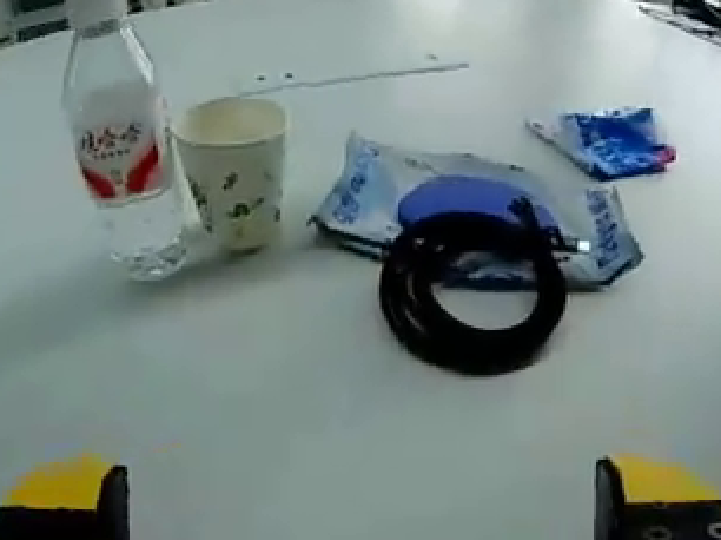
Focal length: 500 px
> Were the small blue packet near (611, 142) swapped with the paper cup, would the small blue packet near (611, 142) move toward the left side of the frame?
yes
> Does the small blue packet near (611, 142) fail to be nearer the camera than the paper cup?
yes
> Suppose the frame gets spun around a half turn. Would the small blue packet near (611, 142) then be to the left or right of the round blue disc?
left
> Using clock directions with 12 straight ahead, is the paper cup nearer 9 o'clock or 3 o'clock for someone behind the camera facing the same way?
9 o'clock
